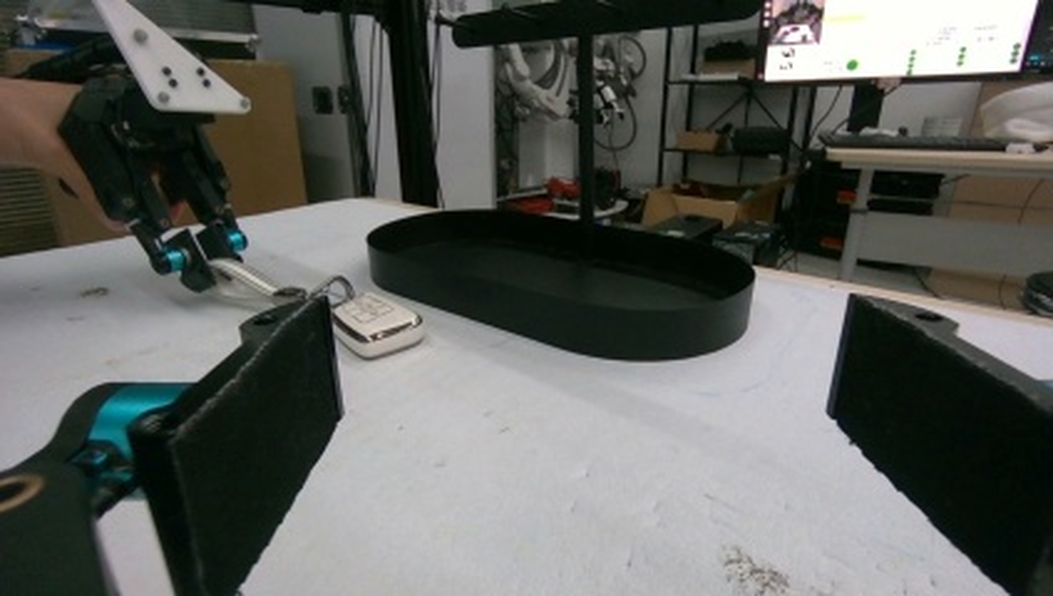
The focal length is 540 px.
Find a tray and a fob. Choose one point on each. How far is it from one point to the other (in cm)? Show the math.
Tray: at (560, 281), depth ≈ 40.5 cm
Fob: at (373, 326), depth ≈ 29.6 cm
Offset in the image plane ≈ 11.2 cm
Depth offset = 40.5 − 29.6 = 10.9 cm
Distance = √(offset in the image plane² + depth offset²) = √(11.2² + 10.9²) = 15.6 cm
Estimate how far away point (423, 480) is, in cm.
19.9
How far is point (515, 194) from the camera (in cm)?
333.0
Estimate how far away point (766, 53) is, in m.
1.563
